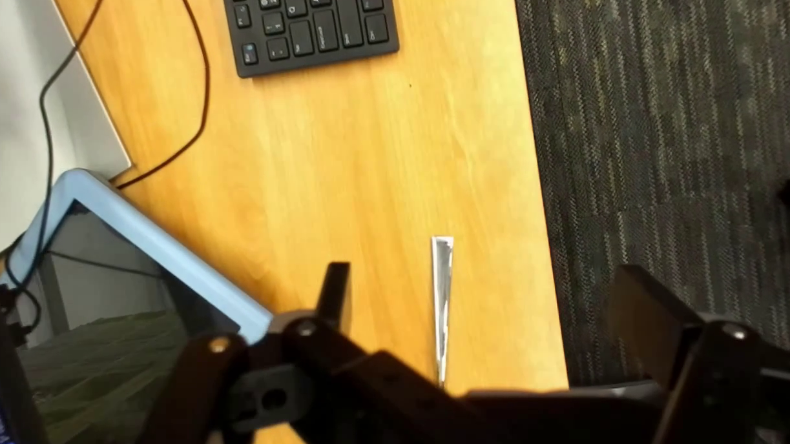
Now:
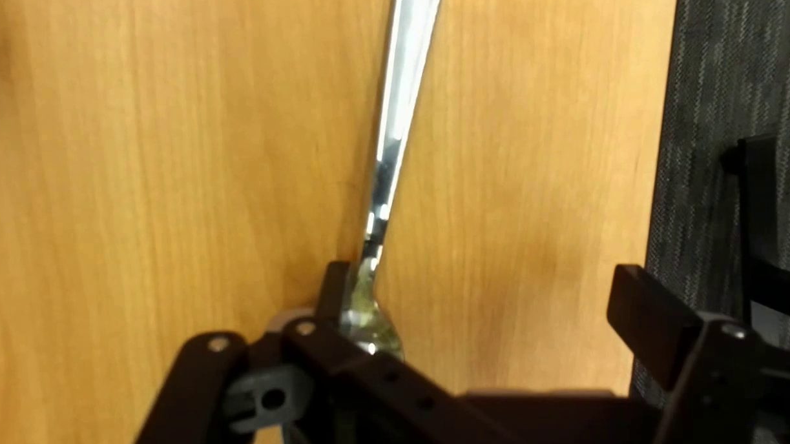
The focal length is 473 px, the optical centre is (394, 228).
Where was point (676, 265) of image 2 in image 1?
[757, 297]
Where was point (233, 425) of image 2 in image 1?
on the gripper
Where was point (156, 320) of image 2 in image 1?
hidden
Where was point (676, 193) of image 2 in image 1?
[740, 233]
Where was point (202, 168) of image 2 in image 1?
hidden
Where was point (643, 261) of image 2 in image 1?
[565, 371]
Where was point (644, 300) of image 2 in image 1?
on the gripper
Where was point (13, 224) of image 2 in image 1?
hidden
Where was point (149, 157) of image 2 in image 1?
hidden
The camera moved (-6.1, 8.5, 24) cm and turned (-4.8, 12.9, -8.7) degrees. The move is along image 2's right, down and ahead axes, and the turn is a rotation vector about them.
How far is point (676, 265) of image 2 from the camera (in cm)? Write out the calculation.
Same point in image 1: (757, 297)
Lens distortion: small
With the camera's turn undone = (757, 297) rotated by (4.8, -12.9, 8.7) degrees = (599, 290)
Disparity in x = 599 - 676 = -77 px
Pixels from centre = 599 - 394 = 205 px
Depth = (focal length * move right - pixels from centre * move ahead) / disparity = (473 * (-6.1) - 205 * 24) / (-77) = (-2885.3 - 4920) / (-77) = -7805.3 / (-77) = 101.4 cm
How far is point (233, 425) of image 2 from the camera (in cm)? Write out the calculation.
Same point in image 1: it moves with the camera, so can't triangulate
Depth ≈ 10.5 cm
